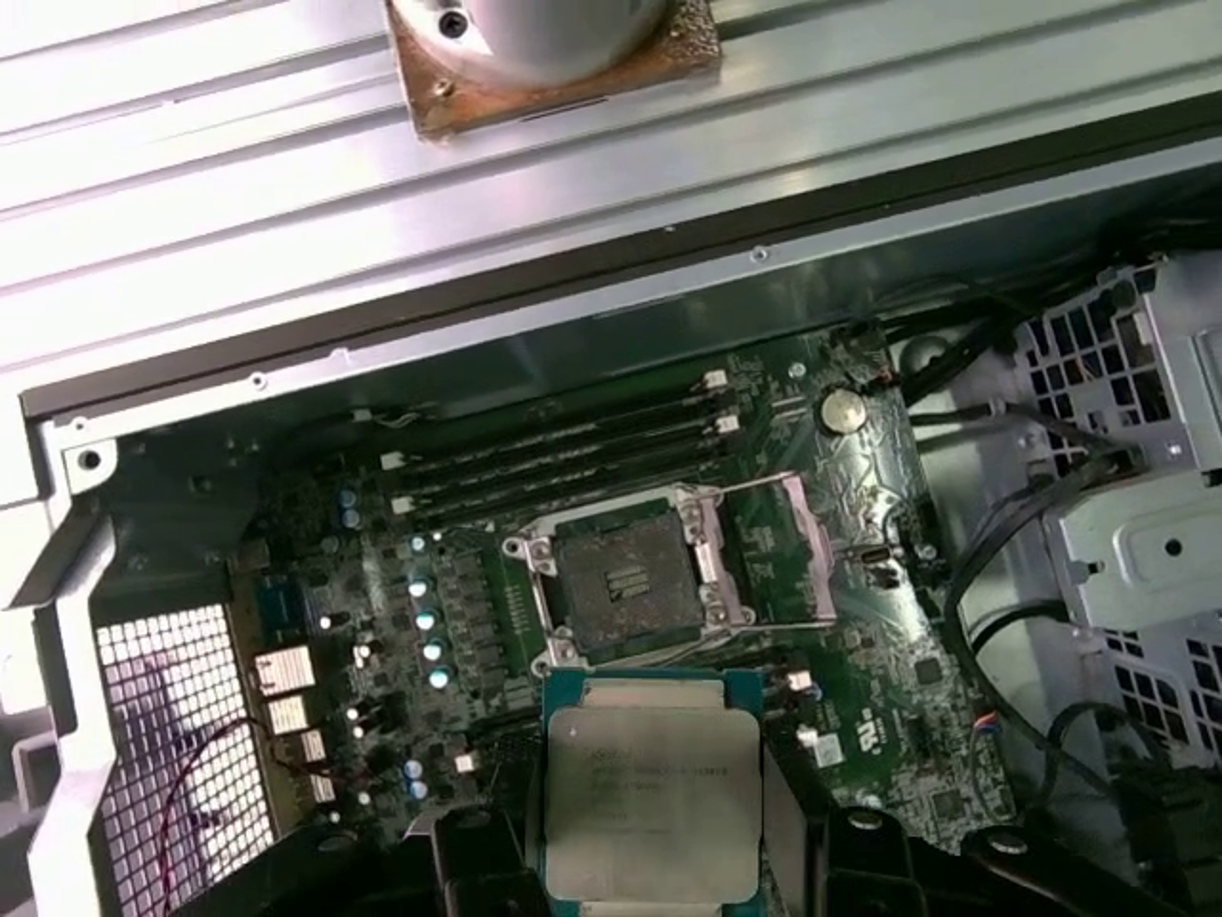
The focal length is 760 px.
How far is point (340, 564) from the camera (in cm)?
34.6
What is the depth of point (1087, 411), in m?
0.317
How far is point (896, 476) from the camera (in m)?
0.344
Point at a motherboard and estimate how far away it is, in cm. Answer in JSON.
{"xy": [718, 511], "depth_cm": 34.5}
